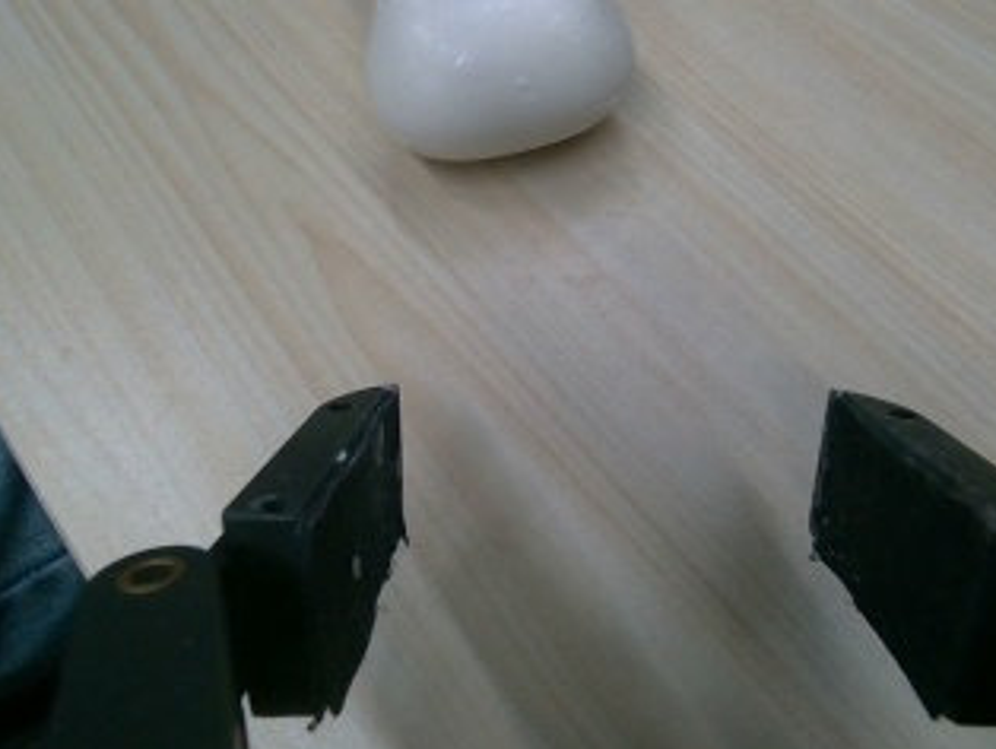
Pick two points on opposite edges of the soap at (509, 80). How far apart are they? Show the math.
True size ≈ 4.9 cm
Endpoints: (369, 80), (629, 80)
Size in the image = 629 − 369 = 260 px
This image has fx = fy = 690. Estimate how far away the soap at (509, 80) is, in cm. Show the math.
Distance = focal length × true size / size in the image = 690 × 4.9 / 260 = 13.0 cm
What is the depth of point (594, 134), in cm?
14.9
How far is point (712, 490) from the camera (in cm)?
12.3
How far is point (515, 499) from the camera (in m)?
0.123
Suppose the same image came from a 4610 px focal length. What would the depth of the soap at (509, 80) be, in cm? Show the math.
Distance = focal length × true size / size in the image = 4610 × 4.9 / 260 = 86.9 cm
